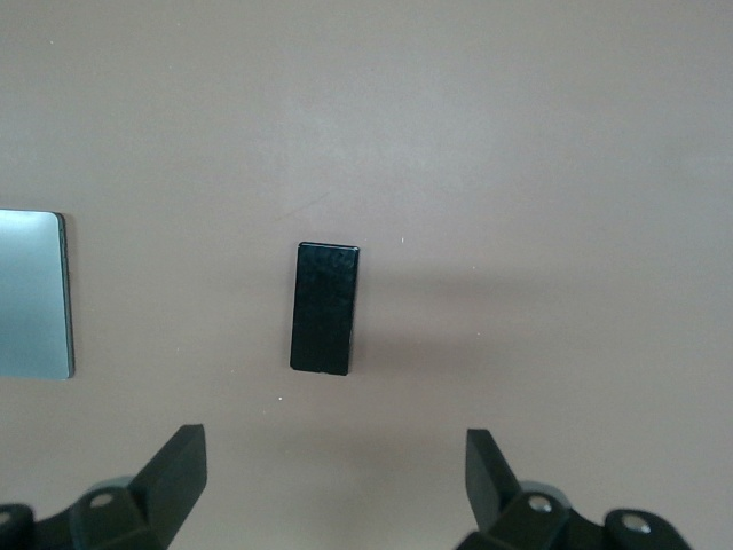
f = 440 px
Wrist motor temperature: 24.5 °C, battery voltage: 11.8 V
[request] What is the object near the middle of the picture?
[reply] A black rectangular slab
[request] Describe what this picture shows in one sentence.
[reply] An open black gripper is in front of a plain beige-grey surface with a small black rectangular object near the middle and a flat silvery object partly in view at the left edge.
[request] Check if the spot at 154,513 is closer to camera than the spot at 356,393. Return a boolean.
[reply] true
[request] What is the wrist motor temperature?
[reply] The wrist motor temperature is 24.5 °C.
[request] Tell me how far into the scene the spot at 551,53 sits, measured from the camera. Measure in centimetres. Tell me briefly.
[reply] That's 48.3 centimeters.
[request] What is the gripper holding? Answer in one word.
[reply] Nothing
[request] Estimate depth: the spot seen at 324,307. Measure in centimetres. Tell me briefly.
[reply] Maybe 53.0 centimeters.
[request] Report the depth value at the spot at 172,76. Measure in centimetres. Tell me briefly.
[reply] I'd say 50.6 centimeters.
